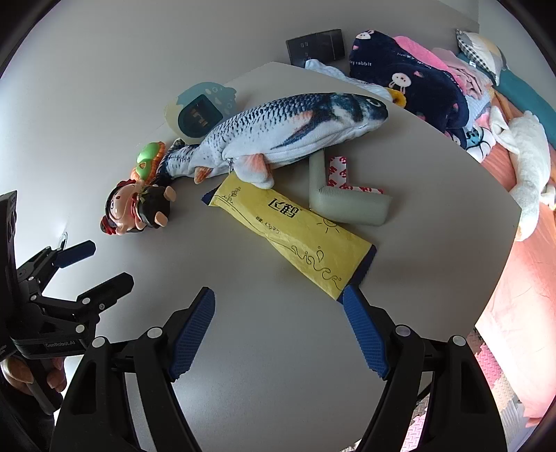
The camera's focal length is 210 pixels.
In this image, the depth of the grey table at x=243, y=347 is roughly 139 millimeters.
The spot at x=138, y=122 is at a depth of 282 millimeters.
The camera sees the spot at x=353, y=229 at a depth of 159 millimeters.
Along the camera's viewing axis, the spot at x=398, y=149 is 180 millimeters out.
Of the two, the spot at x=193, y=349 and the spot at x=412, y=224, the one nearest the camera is the spot at x=193, y=349.
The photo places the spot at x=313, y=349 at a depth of 130 millimeters.
